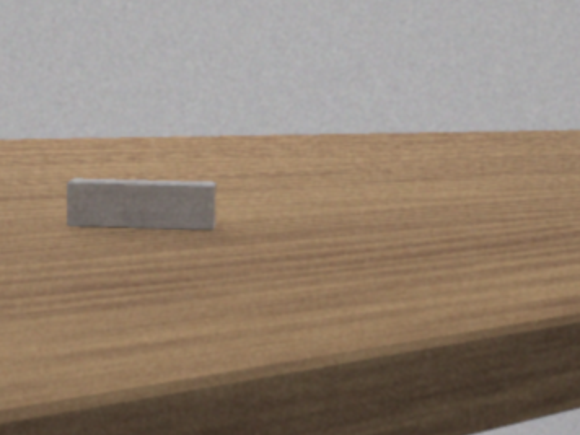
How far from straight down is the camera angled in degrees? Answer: about 81°
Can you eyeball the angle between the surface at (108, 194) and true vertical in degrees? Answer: about 0°
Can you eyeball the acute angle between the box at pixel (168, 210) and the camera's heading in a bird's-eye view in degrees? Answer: about 89°
